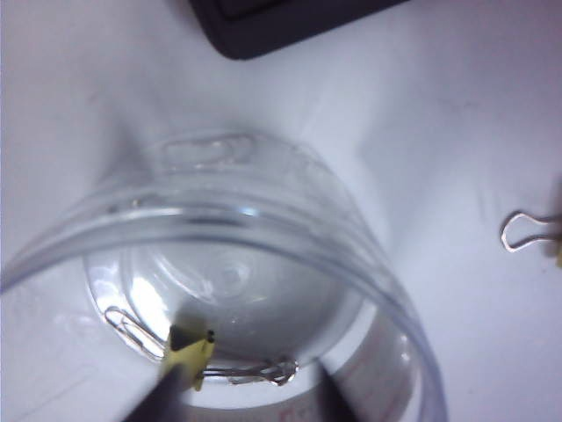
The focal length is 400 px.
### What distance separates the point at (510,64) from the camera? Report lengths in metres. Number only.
0.114

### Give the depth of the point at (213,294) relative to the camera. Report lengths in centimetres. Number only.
13.8

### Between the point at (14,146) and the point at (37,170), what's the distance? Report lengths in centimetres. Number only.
0.9

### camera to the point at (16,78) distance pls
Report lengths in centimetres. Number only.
11.0

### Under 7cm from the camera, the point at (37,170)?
no

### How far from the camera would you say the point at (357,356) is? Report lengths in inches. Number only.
6.0

